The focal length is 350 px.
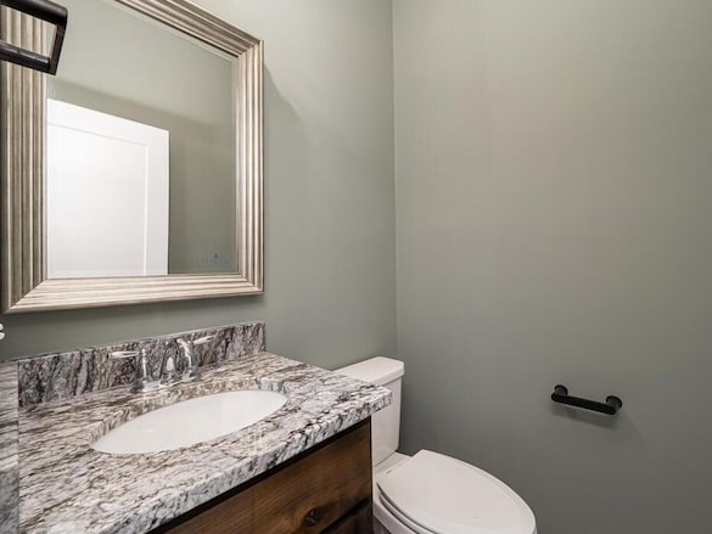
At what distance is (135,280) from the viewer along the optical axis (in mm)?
943

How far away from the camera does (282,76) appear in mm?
1283

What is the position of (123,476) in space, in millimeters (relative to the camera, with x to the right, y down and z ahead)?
(-339, 307, 518)

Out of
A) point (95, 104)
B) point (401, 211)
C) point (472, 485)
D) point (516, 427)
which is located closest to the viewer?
point (95, 104)

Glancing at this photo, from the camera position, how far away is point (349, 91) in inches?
60.0

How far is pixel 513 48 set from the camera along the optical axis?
1.36 m

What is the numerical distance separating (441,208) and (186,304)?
1.09 m

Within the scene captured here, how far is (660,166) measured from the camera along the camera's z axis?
3.50 ft

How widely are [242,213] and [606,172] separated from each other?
1217 mm

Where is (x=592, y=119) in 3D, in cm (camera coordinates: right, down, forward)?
(81, -50, 118)

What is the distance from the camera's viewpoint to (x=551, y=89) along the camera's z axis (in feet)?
4.14

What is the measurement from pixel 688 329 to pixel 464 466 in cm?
82

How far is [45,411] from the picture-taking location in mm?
750

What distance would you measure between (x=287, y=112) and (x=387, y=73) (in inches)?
27.4

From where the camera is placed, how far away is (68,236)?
86cm

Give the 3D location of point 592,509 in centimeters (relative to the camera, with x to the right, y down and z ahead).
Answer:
(83, 85, 119)

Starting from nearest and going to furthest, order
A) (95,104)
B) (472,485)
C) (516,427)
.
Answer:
1. (95,104)
2. (472,485)
3. (516,427)

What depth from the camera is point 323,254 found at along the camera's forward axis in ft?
4.60

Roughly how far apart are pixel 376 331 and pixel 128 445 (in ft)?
3.49

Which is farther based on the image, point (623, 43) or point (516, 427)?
point (516, 427)

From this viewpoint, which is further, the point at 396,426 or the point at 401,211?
the point at 401,211

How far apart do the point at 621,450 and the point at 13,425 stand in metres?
1.53

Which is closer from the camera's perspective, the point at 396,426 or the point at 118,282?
the point at 118,282
